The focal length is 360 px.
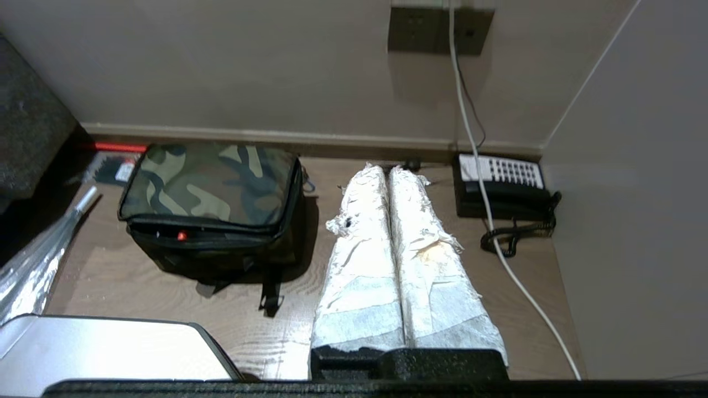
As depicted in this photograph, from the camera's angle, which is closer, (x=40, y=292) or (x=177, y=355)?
(x=177, y=355)

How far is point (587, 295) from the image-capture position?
0.69m

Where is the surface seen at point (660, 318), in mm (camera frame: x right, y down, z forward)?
(447, 171, 518)

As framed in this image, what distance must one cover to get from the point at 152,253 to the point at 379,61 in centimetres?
59.0

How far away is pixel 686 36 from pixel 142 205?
914 millimetres

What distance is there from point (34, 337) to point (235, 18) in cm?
58.9

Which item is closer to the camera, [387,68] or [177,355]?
[177,355]

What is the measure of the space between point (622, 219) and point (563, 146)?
0.25 meters

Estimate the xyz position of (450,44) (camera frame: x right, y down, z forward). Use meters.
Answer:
(0.179, -0.296, 0.668)

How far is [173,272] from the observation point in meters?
0.76

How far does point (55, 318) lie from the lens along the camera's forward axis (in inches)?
18.76

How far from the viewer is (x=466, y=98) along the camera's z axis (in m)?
0.78

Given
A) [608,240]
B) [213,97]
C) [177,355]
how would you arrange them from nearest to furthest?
[177,355] → [608,240] → [213,97]

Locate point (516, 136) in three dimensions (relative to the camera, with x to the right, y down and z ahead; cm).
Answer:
(39.5, -16.0, 86.8)

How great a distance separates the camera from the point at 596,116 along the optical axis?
2.252 ft

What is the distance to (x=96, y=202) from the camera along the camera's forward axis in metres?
0.88

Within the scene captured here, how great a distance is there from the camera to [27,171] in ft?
2.50

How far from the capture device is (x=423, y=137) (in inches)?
35.30

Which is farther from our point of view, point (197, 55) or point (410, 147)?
point (410, 147)

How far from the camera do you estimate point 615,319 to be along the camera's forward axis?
2.000 feet

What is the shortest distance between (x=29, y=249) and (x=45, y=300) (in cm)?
14.6

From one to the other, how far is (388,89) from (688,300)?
0.61m

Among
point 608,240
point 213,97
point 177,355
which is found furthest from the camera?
point 213,97
